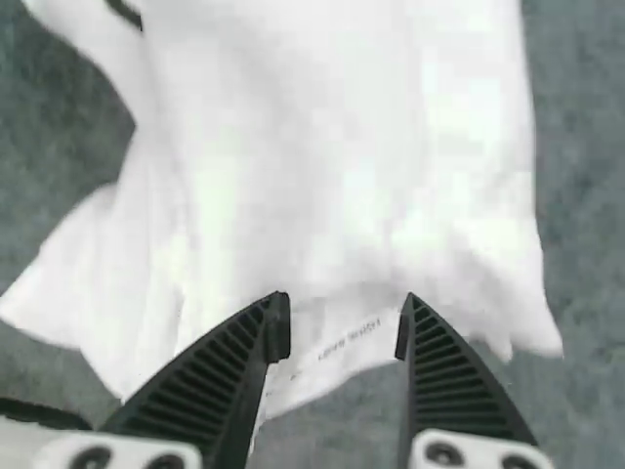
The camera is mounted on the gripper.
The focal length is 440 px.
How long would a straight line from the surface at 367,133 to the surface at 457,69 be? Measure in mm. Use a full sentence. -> The estimated distance from the surface at 457,69 to the surface at 367,133 is 31 mm.
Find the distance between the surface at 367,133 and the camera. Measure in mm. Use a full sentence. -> The photo places the surface at 367,133 at a depth of 137 mm.
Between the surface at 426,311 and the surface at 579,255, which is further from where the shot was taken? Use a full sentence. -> When the surface at 579,255 and the surface at 426,311 are compared by camera distance, the farther is the surface at 579,255.
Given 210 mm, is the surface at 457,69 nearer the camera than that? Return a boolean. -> True
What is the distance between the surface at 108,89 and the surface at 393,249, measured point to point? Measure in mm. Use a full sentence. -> The 3D distance between the surface at 108,89 and the surface at 393,249 comes to 101 mm.
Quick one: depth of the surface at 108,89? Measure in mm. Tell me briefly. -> The depth at the surface at 108,89 is 134 mm.
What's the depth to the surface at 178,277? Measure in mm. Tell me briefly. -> The depth of the surface at 178,277 is 159 mm.
